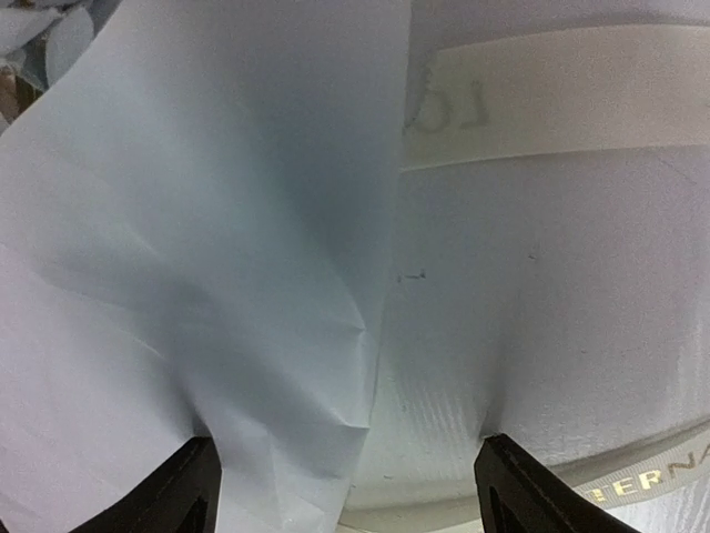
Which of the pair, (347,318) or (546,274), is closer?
(546,274)

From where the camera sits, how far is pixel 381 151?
0.269 ft

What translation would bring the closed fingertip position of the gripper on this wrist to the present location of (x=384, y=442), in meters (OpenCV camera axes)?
(0.010, 0.005, 0.019)

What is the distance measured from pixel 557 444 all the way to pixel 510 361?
1.25 inches

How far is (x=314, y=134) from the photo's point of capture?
84 millimetres

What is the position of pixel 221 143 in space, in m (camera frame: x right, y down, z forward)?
(-0.031, -0.030, 0.087)

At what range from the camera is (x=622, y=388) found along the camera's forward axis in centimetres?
7.4

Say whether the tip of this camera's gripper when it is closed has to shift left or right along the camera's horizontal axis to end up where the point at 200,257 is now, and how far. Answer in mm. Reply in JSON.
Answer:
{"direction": "left", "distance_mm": 40}

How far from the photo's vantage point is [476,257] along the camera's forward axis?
0.265 ft

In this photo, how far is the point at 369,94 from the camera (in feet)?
0.257

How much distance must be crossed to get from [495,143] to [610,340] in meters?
0.052

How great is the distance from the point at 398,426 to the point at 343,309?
1.73 inches

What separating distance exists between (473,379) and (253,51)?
0.098 m

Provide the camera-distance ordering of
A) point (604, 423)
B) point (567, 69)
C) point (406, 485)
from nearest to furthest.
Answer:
point (567, 69), point (604, 423), point (406, 485)

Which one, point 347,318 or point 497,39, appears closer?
point 497,39

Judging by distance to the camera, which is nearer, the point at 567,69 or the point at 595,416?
the point at 567,69

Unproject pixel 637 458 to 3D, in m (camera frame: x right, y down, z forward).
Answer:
(0.082, 0.054, 0.077)

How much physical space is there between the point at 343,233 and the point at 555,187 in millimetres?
48

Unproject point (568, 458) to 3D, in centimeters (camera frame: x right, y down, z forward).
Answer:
(6.3, 5.4, 8.7)

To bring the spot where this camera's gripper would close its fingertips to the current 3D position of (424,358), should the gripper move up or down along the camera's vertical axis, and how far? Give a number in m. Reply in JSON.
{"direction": "up", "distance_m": 0.028}

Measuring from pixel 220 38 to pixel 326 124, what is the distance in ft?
0.116

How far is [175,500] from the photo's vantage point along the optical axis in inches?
2.77

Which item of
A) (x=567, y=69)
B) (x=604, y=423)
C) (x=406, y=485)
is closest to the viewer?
(x=567, y=69)

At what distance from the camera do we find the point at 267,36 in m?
0.078

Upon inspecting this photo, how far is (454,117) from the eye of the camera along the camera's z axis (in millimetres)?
72

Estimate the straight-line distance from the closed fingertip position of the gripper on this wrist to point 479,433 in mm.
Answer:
36

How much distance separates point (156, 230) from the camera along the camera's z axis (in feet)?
0.310
